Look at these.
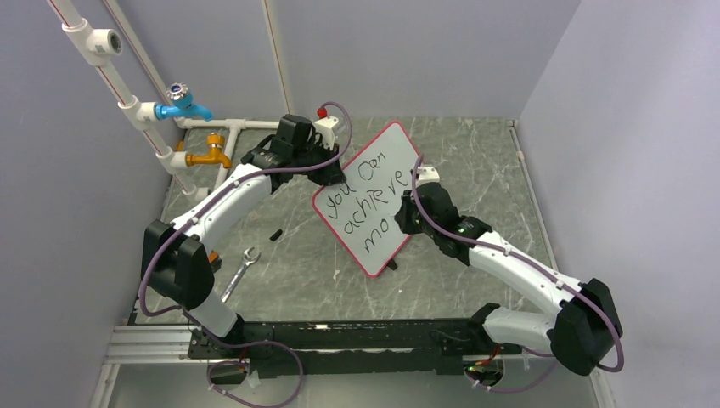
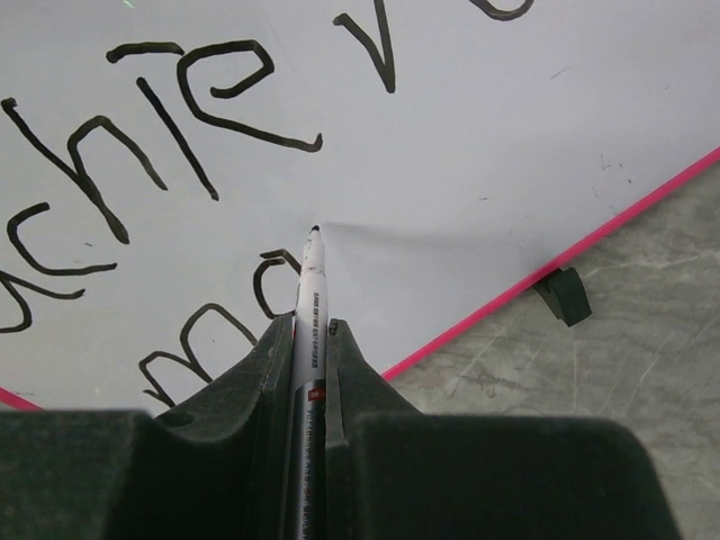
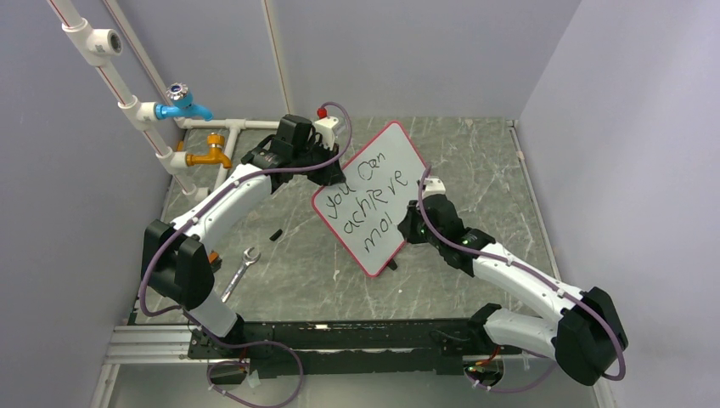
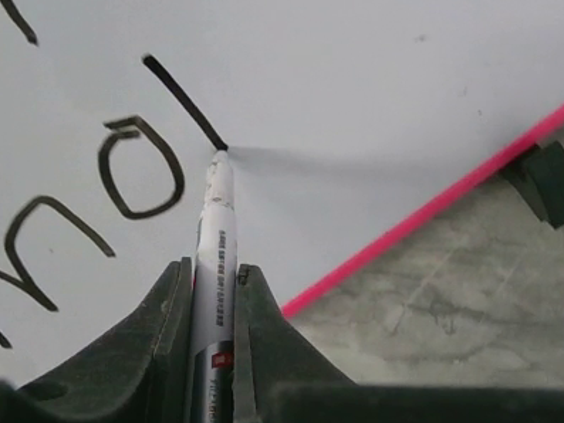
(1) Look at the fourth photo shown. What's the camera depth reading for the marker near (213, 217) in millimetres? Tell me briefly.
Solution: 157 mm, roughly.
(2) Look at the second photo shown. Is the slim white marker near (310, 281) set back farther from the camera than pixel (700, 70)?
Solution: No
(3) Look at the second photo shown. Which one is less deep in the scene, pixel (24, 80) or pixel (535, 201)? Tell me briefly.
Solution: Looks like pixel (24, 80).
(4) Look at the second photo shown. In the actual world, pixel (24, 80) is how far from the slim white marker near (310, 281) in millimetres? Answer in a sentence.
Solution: I'd say 107 mm.
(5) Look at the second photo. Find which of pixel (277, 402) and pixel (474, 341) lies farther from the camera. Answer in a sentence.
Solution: That's pixel (474, 341).
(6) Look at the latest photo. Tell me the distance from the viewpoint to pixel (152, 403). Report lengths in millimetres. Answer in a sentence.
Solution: Pixel (152, 403) sits about 81 mm away.
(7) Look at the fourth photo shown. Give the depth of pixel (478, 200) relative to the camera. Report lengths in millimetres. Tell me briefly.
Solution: 238 mm, roughly.
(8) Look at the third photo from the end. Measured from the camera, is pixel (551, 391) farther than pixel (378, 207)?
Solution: Yes
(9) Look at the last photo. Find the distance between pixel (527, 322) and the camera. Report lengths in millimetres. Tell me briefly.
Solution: 233 mm.
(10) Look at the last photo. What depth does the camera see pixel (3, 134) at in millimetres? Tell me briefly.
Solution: Roughly 169 mm from the viewpoint.
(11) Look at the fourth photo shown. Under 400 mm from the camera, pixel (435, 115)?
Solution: Yes
